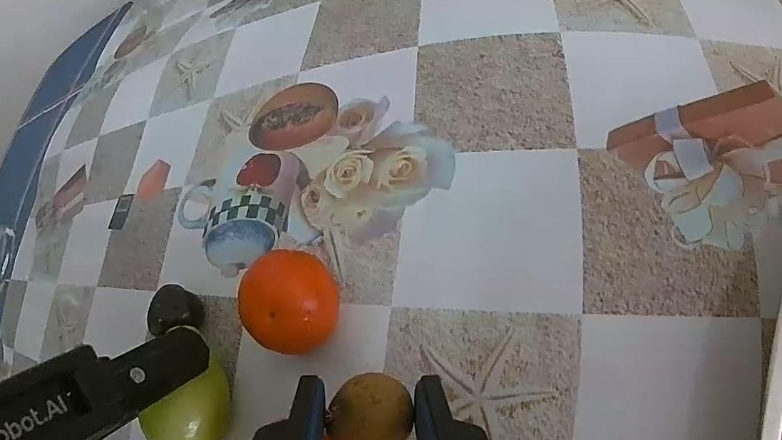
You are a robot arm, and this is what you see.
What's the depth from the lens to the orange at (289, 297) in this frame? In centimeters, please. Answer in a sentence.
Seen from the camera, the orange at (289, 297) lies at a depth of 14.5 cm.
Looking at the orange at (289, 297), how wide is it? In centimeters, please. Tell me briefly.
The width of the orange at (289, 297) is 3.6 cm.
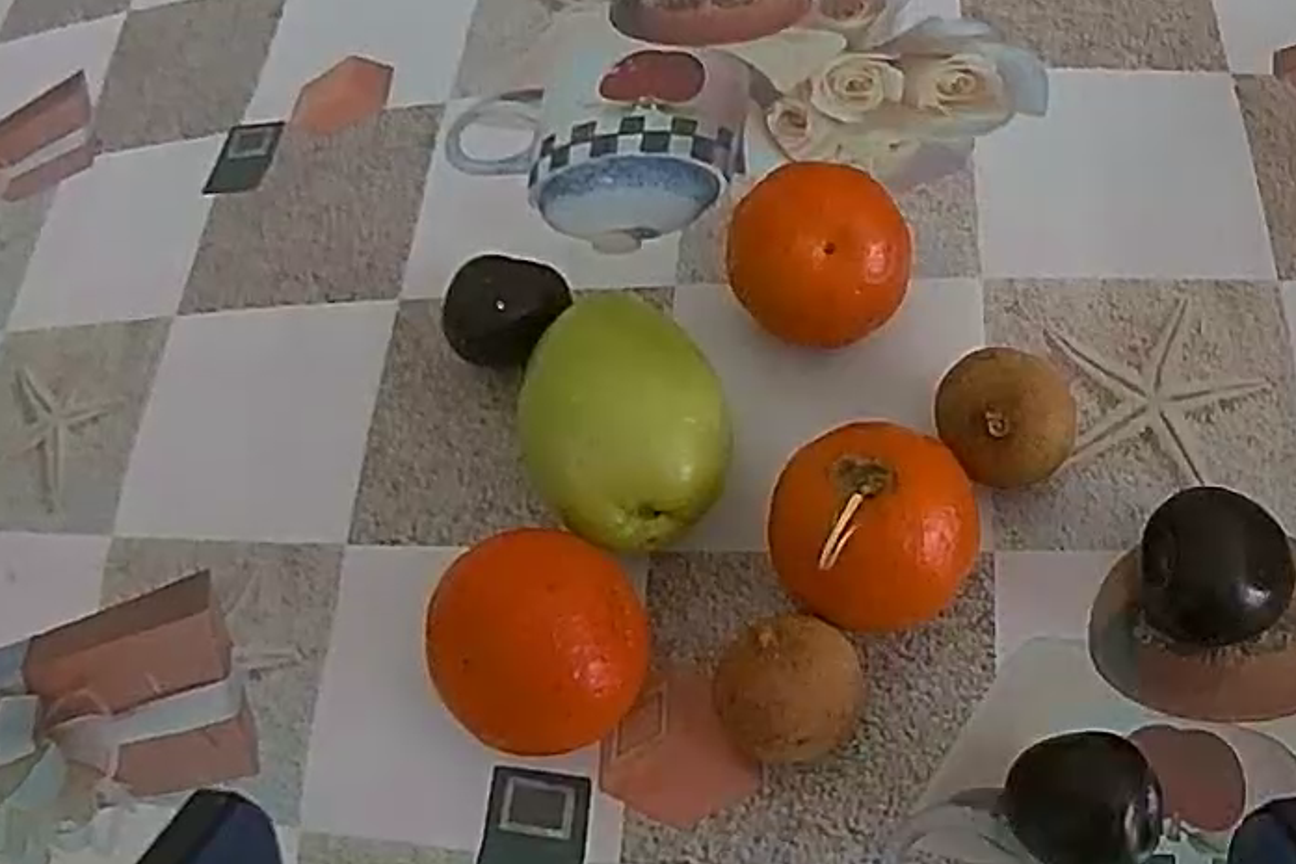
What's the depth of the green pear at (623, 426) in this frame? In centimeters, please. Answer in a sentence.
Seen from the camera, the green pear at (623, 426) lies at a depth of 20.2 cm.
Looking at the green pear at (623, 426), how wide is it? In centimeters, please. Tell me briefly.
The width of the green pear at (623, 426) is 3.9 cm.
